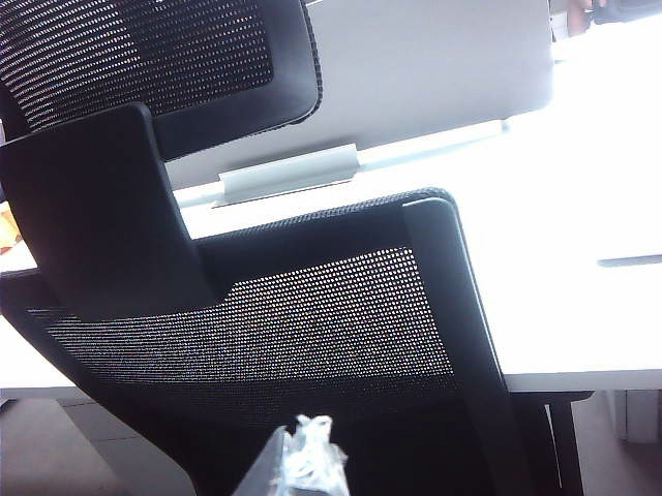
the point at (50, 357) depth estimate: 50 cm
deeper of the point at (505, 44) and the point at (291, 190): the point at (291, 190)
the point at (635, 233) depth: 57 cm
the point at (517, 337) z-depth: 48 cm
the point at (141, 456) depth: 116 cm
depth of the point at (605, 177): 71 cm
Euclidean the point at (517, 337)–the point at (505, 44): 67 cm
